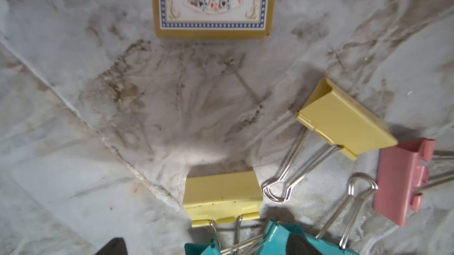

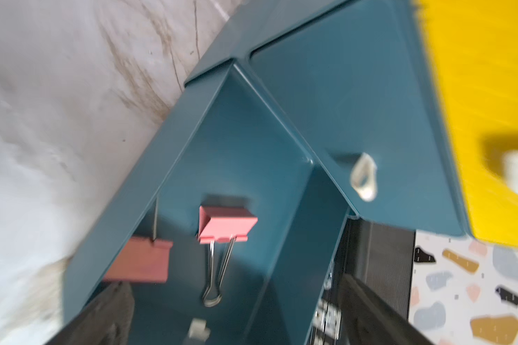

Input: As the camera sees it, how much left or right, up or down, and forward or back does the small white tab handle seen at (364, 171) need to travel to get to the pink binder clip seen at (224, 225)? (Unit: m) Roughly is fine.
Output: 0.08 m to the left, then 0.04 m down, then 0.06 m forward
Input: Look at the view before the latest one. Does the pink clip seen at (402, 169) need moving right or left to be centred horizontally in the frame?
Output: left
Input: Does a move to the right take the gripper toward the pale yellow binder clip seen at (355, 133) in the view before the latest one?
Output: yes
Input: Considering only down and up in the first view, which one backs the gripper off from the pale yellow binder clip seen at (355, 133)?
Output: down
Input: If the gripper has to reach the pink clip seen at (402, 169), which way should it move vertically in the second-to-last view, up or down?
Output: up
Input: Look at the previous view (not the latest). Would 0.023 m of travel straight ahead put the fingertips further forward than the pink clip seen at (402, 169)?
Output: no
